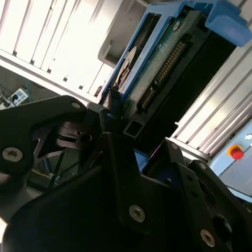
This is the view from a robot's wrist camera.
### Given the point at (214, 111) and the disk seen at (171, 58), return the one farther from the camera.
the point at (214, 111)

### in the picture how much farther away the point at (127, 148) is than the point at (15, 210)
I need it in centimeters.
3.2 centimeters

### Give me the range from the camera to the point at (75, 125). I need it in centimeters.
10.7 centimeters

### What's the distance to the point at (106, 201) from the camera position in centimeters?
7.2 centimeters

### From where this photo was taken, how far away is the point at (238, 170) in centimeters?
58.8 centimeters

